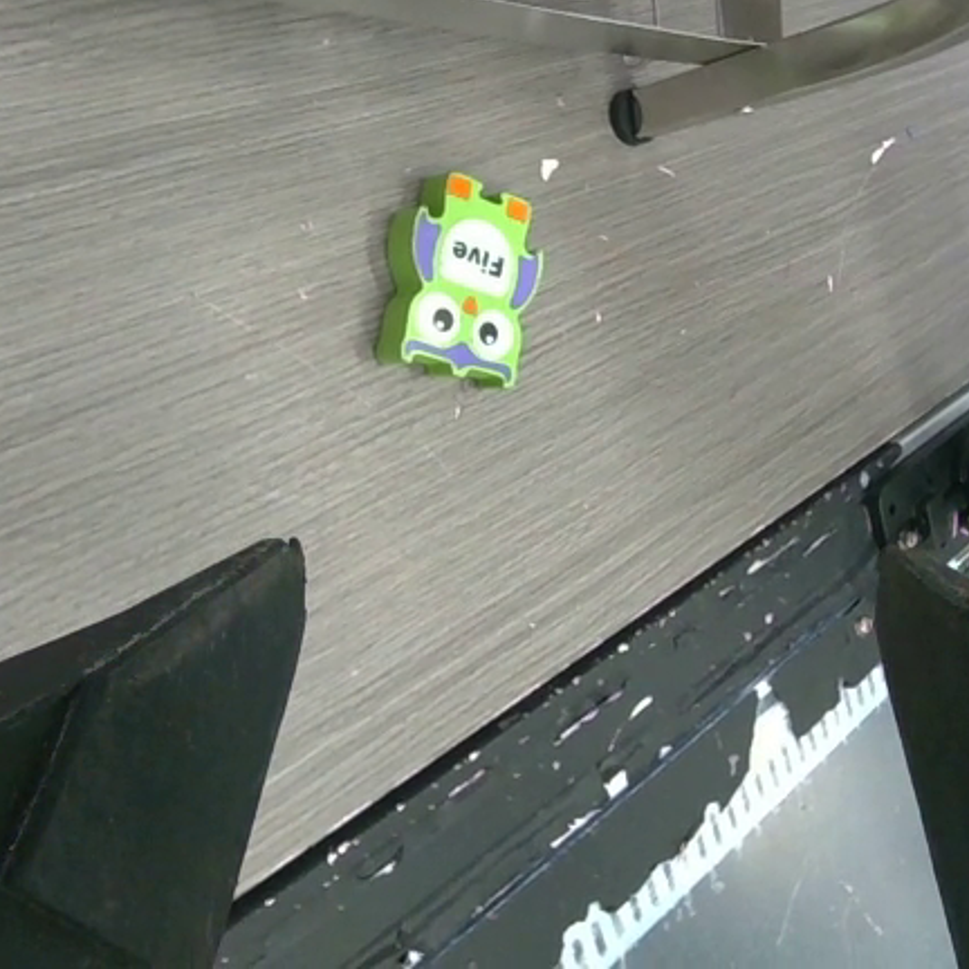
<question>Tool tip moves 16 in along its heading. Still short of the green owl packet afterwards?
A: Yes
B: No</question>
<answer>B</answer>
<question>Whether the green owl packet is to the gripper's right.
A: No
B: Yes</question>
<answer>A</answer>
